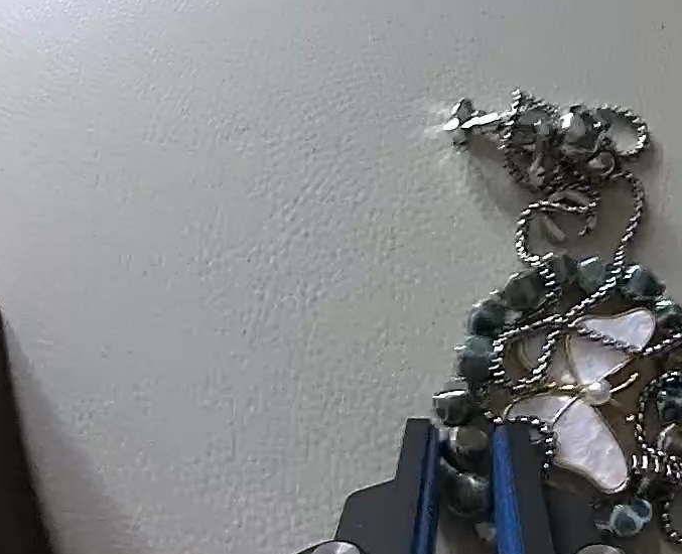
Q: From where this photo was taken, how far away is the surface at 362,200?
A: Seen from the camera, the surface at 362,200 lies at a depth of 14.0 cm.
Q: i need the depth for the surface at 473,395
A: Measured from the camera, the surface at 473,395 is 12.1 cm away.
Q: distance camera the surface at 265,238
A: The photo places the surface at 265,238 at a depth of 13.9 cm.
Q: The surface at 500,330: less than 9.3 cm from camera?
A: no
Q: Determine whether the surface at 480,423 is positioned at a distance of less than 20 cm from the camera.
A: yes
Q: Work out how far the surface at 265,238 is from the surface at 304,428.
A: The segment joining the surface at 265,238 and the surface at 304,428 has a length of 4.3 cm.
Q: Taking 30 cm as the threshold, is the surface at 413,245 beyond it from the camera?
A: no
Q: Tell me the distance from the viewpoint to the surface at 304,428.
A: Along the camera's viewing axis, the surface at 304,428 is 12.5 cm out.
